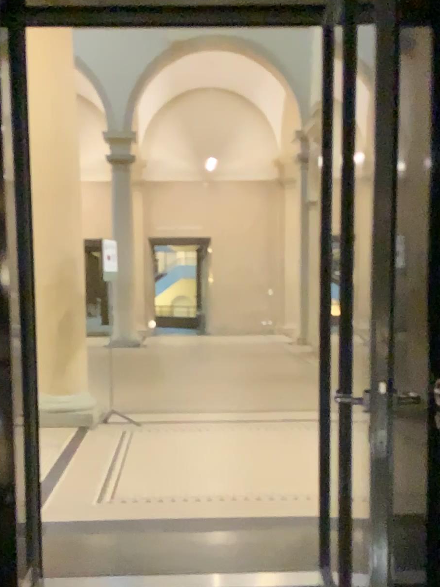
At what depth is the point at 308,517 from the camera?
445 cm

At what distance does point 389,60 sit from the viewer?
215 centimetres

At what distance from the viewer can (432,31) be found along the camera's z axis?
2.20 m

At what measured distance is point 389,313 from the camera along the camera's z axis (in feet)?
7.07

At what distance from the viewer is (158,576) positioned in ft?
11.7

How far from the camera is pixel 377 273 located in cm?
211

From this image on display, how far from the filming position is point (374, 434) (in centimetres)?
213

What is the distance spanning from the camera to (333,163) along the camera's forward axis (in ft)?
10.2

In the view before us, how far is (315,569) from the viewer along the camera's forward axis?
3.46 metres
